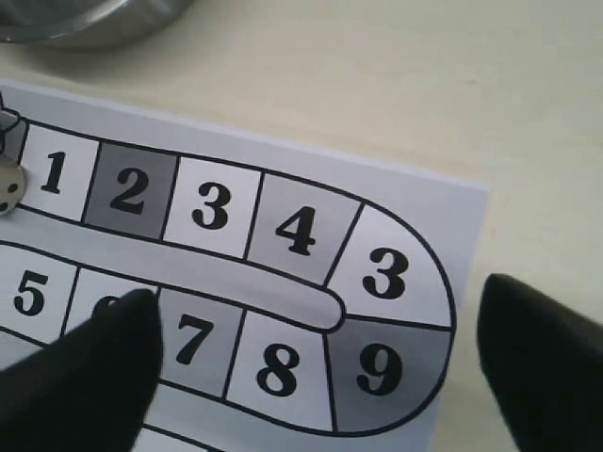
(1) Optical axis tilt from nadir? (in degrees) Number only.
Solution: 12
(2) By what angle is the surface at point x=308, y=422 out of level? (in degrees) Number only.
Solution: 1
